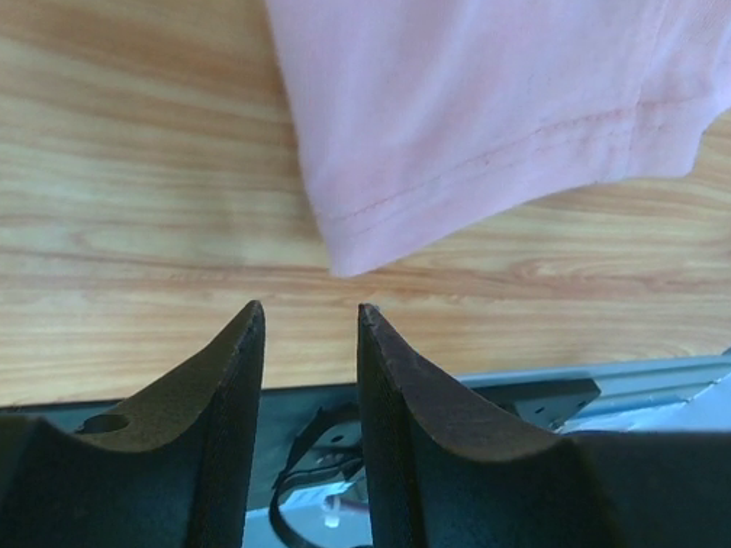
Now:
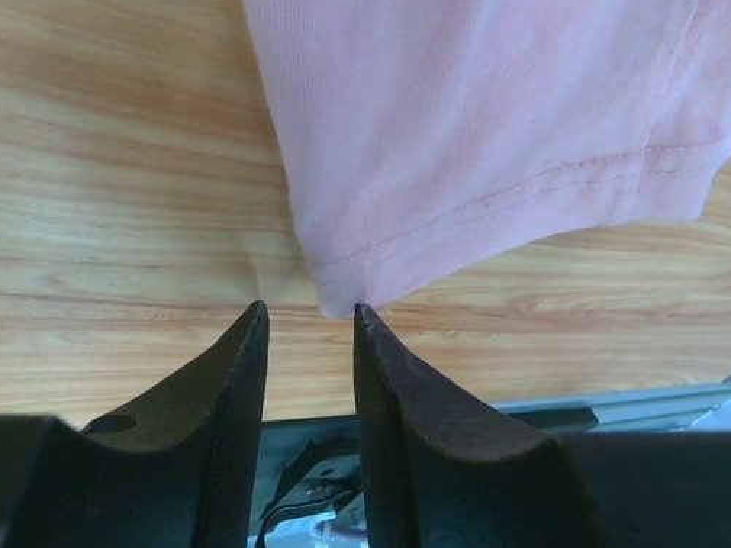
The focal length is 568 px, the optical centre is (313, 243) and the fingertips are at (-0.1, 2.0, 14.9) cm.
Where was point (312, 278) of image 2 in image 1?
[321, 237]
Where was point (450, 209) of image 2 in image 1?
[451, 166]
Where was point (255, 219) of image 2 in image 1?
[267, 178]
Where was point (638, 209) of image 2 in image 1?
[632, 166]
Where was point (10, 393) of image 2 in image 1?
[35, 354]
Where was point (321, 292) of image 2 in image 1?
[329, 251]
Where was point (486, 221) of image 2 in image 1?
[486, 179]
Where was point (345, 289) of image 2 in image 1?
[353, 248]
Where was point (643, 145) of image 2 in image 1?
[634, 102]
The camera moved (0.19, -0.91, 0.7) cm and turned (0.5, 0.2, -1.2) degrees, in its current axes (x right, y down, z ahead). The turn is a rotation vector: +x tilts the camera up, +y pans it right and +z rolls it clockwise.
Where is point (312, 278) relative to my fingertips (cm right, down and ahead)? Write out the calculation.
Match in image 1: (321, 237)
Lens distortion: small
Corrected for the turn = (321, 237) rotated by (-0.5, -0.2, 1.2) degrees = (319, 242)
Parallax in y = 242 - 278 = -36 px
Pixels from centre = 242 - 243 = -1 px
Depth = (focal length * move down - pixels from centre * move ahead) / parallax = (568 * (-0.91) - (-1) * 0.7) / (-36) = (-516.88 - (-0.7)) / (-36) = -516.18 / (-36) = 14.3 cm
Right of the camera = (x - centre x) * depth / focal length = (312 - 313) * 14.3 / 568 = 0.0 cm
Down from the camera = (y - centre y) * depth / focal length = (278 - 243) * 14.3 / 568 = 0.9 cm
From the fingertips = (right, down, depth) - fingertips = (0.0, 0.9, 14.3) - (-0.1, 2.0, 14.9) = (0.1, -1.1, -0.6) cm
Between the fingers? maybe
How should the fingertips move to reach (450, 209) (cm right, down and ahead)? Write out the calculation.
Match in image 1: (451, 166)
Lens distortion: small
Corrected for the turn = (451, 166) rotated by (-0.5, -0.2, 1.2) degrees = (450, 174)
Parallax in y = 174 - 209 = -35 px
Pixels from centre = 174 - 243 = -69 px
Depth = (focal length * move down - pixels from centre * move ahead) / parallax = (568 * (-0.91) - (-69) * 0.7) / (-35) = (-516.88 - (-48.3)) / (-35) = -468.58 / (-35) = 13.4 cm
Right of the camera = (x - centre x) * depth / focal length = (450 - 313) * 13.4 / 568 = 3.2 cm
Down from the camera = (y - centre y) * depth / focal length = (209 - 243) * 13.4 / 568 = -0.8 cm
From the fingertips = (right, down, depth) - fingertips = (3.2, -0.8, 13.4) - (-0.1, 2.0, 14.9) = (3.3, -2.8, -1.5) cm
Between the fingers? no
